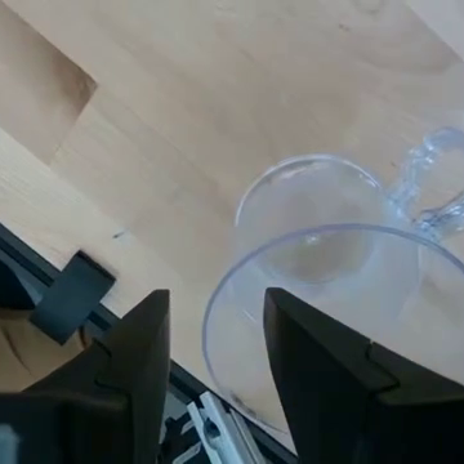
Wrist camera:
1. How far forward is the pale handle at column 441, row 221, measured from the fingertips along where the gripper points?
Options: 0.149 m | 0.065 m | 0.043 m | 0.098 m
0.065 m
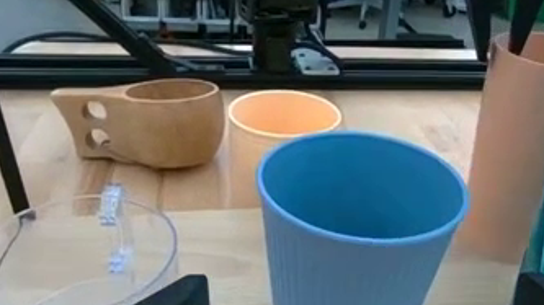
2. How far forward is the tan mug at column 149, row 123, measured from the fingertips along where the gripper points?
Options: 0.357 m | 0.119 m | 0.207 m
0.357 m
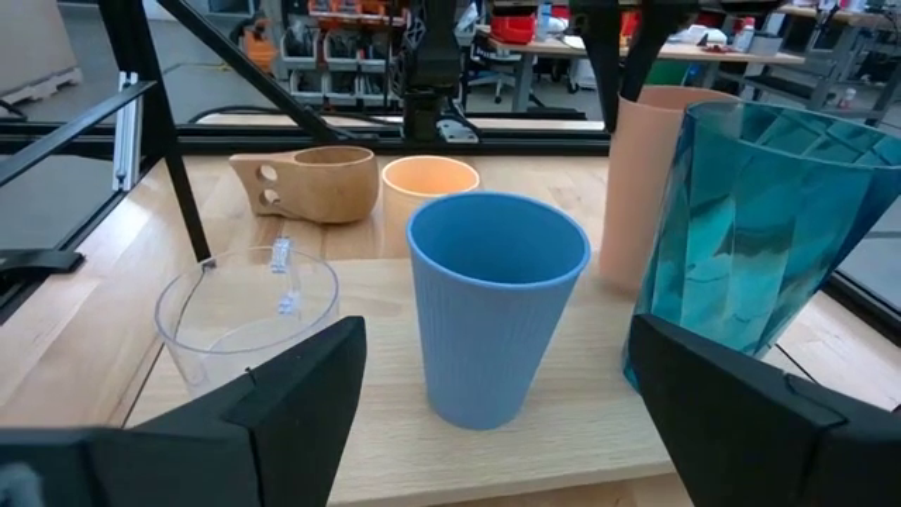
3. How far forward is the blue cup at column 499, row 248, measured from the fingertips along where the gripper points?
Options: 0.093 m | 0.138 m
0.138 m
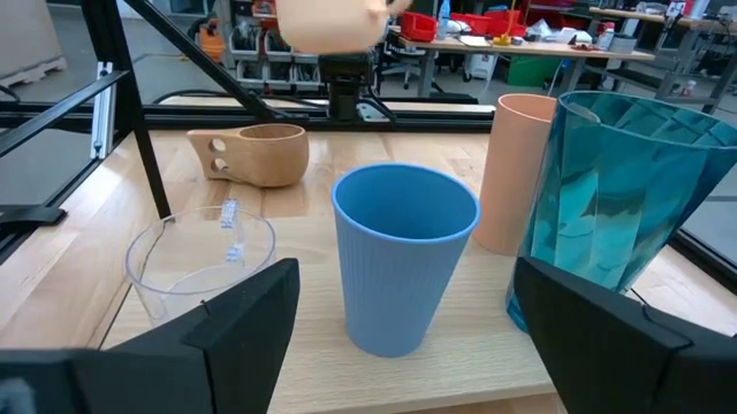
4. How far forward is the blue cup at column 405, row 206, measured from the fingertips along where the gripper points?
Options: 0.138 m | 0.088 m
0.138 m
